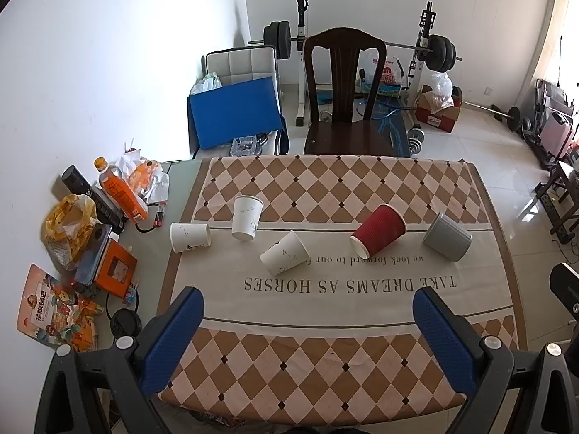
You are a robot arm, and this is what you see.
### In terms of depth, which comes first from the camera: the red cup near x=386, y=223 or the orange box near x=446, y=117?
The red cup is closer to the camera.

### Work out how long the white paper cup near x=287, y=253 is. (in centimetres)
close to 8.9cm

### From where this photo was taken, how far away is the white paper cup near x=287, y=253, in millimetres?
I'd say 517mm.

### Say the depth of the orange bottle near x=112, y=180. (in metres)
0.497m.

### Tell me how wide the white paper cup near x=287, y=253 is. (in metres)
About 0.061m, judging by the image.

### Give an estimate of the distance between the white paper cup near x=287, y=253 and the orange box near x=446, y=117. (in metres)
Roughly 2.111m.

